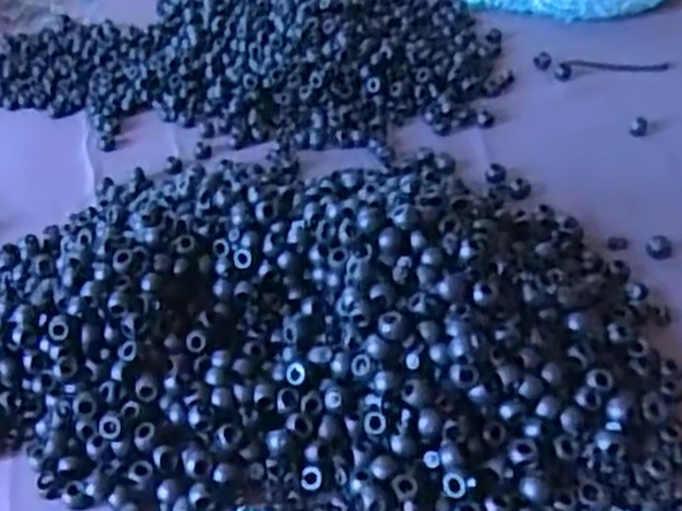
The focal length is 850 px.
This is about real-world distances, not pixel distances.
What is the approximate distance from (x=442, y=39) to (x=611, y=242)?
0.297m

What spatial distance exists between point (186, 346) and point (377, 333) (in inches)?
4.42

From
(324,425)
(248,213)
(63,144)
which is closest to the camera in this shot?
(324,425)

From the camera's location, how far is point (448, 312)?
19.16 inches

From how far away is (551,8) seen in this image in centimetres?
88.8

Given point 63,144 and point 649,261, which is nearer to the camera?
point 649,261

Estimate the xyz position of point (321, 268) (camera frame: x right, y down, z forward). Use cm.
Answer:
(-1.2, 0.8, 52.6)

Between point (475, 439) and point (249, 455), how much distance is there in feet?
0.396

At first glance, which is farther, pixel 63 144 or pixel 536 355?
pixel 63 144

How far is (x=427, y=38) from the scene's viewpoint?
0.832 m

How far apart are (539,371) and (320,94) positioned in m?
0.348

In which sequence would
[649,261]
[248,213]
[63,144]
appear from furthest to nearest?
[63,144] > [649,261] > [248,213]

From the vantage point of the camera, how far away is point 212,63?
782 millimetres

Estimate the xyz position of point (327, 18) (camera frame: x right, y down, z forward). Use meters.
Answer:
(-0.013, -0.221, 0.794)

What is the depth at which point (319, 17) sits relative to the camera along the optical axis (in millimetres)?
793

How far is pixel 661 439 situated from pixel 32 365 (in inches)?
13.94

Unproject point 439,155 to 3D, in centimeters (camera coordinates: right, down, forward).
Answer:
(7.7, -8.1, 70.0)

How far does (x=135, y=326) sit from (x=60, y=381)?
53 millimetres

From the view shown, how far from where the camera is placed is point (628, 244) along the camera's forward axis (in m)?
0.632

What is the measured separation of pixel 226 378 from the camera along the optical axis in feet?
1.564

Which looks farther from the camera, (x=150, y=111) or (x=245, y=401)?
(x=150, y=111)

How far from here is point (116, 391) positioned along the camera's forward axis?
0.474 meters

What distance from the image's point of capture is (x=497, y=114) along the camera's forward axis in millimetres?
758
